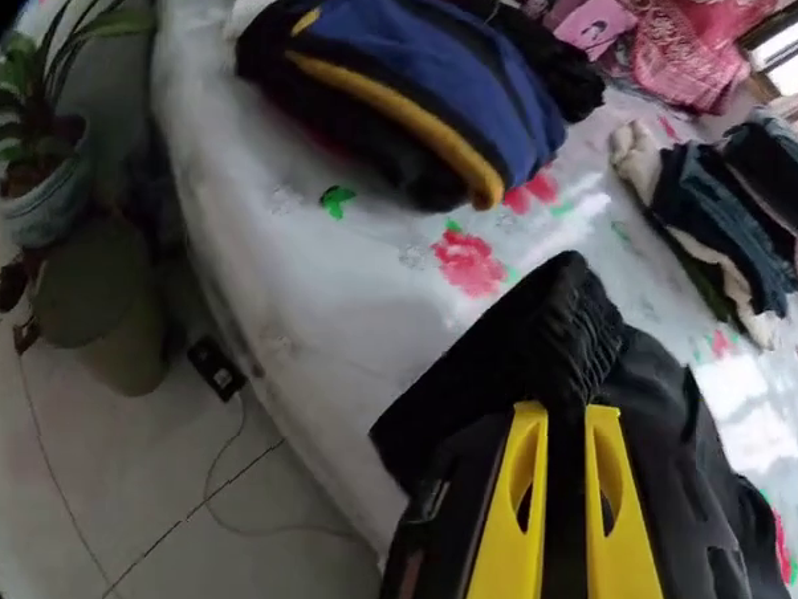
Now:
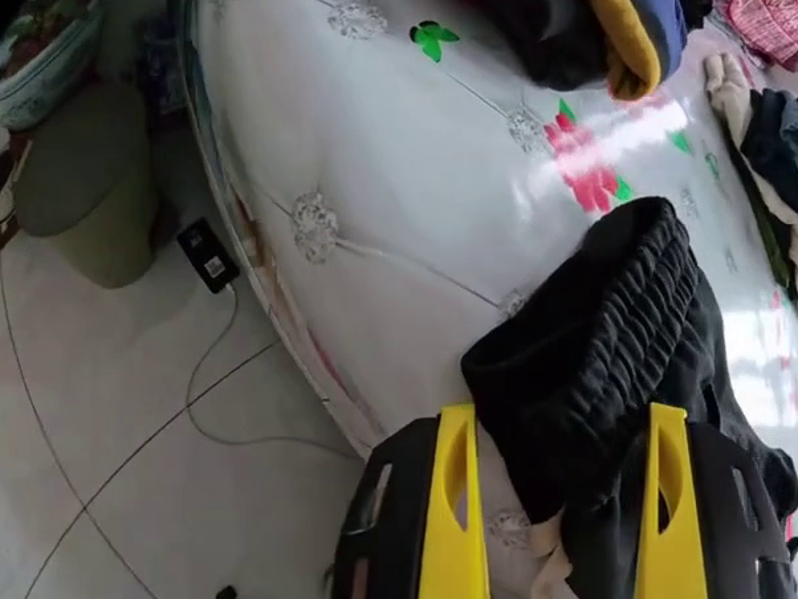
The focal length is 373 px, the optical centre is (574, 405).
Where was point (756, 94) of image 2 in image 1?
[666, 152]
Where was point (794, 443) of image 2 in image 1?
[777, 474]
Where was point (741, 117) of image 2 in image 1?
[646, 178]
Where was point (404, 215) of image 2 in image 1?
[329, 333]
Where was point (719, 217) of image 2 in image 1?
[630, 277]
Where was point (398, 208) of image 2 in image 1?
[324, 330]
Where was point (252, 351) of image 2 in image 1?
[261, 450]
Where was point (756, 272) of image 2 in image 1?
[687, 317]
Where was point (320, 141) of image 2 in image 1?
[271, 290]
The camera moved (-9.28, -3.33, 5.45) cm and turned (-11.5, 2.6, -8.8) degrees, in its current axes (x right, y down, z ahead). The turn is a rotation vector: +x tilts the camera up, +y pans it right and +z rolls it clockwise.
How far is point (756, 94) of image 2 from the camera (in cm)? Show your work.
Same point in image 1: (666, 152)
Lens distortion: too large to triangulate
Estimated depth ≈ 54.9 cm
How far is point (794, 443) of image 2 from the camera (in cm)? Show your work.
Same point in image 1: (777, 474)
Lens distortion: too large to triangulate
Estimated depth ≈ 69.9 cm
